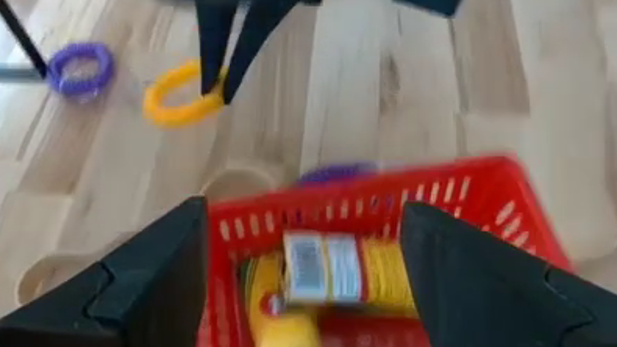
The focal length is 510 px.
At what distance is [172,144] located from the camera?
0.30 m

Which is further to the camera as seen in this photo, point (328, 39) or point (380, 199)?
point (328, 39)

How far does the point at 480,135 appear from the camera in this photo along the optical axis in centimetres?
30.2

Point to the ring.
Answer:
[177,99]

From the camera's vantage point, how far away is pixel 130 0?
372mm

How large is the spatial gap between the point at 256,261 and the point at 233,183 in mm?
59

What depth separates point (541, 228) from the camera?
212 mm

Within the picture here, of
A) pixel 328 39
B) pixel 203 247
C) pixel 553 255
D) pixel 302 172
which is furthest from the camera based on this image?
pixel 328 39

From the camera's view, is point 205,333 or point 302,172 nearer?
point 205,333

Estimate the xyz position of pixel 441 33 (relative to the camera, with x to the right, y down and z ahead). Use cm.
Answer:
(8.8, -9.4, 34.2)

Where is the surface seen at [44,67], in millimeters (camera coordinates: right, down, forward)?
(-181, -72, 327)

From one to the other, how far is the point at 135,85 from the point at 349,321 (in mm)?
205

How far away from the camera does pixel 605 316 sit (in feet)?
0.21

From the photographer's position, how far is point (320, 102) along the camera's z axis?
31.7 cm

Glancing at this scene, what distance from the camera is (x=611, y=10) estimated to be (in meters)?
0.35

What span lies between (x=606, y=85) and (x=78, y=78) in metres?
0.33

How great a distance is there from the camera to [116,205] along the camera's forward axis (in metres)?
0.29

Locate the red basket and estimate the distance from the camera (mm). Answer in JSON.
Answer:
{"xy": [380, 208], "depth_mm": 241}

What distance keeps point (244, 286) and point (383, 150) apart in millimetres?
114
